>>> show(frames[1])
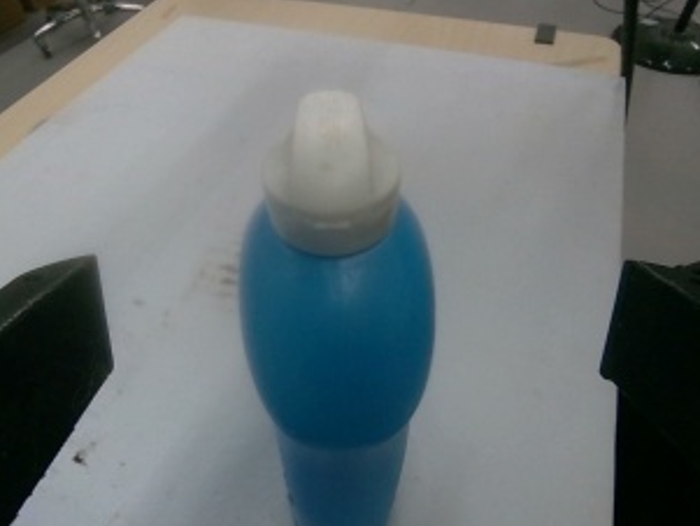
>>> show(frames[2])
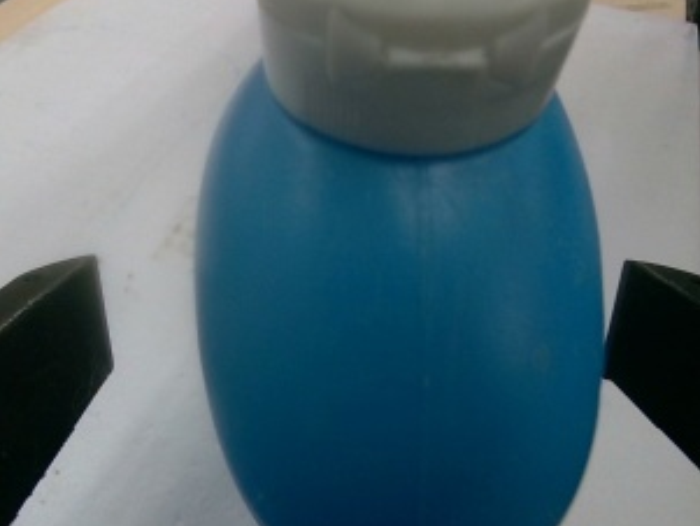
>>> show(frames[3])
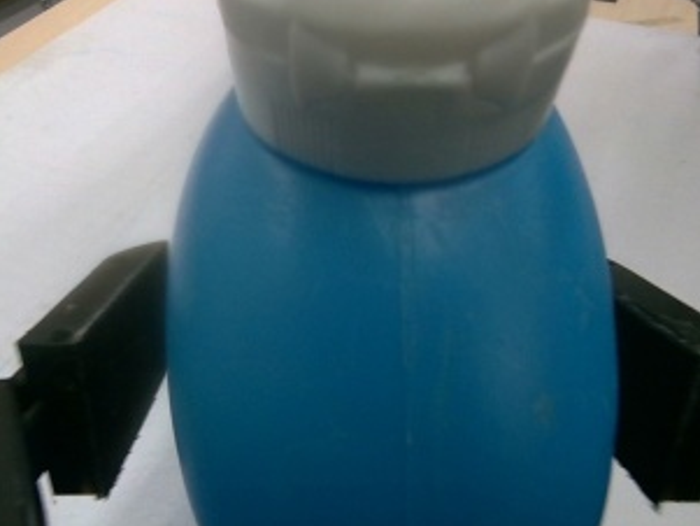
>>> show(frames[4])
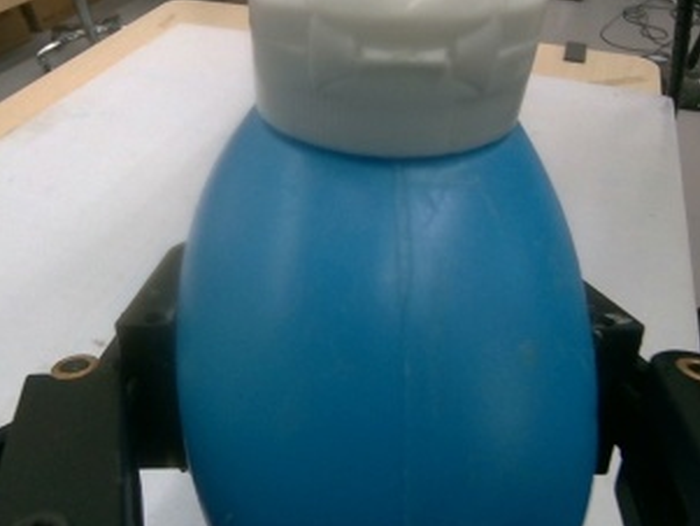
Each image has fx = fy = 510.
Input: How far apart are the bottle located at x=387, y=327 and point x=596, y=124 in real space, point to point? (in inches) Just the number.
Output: 16.7
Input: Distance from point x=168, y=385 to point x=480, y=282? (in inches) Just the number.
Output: 1.9
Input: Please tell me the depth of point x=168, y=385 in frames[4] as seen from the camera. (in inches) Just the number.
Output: 3.0
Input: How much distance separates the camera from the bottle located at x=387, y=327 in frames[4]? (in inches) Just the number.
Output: 2.3
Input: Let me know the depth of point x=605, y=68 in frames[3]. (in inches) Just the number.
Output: 15.4
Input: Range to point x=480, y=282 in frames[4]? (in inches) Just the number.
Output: 2.5
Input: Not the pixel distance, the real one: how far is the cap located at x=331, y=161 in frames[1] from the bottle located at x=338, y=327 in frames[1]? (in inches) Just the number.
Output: 1.5
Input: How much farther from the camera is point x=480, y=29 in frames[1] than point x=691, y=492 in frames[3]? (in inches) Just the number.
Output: 20.3
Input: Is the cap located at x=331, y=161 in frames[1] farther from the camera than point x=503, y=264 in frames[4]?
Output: yes
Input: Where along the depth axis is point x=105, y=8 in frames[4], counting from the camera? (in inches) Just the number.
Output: 102.5
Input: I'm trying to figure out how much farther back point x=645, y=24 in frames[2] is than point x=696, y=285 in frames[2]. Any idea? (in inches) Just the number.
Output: 13.5
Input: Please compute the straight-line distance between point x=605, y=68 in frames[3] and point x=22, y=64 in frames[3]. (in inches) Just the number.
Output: 18.1
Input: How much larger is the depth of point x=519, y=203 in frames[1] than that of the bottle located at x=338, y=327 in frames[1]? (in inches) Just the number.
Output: 10.6
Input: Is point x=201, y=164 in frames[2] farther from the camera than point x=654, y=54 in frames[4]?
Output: no
